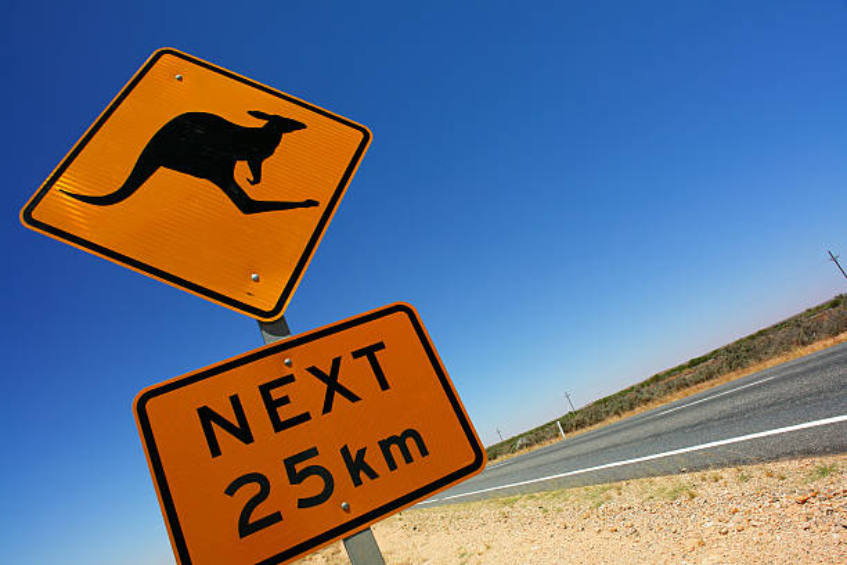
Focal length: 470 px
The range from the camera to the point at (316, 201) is 1.47 m.
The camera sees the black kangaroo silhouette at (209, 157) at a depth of 1.42 m.
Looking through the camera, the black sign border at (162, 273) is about 1.29 m away.
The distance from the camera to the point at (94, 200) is 1.32 m.
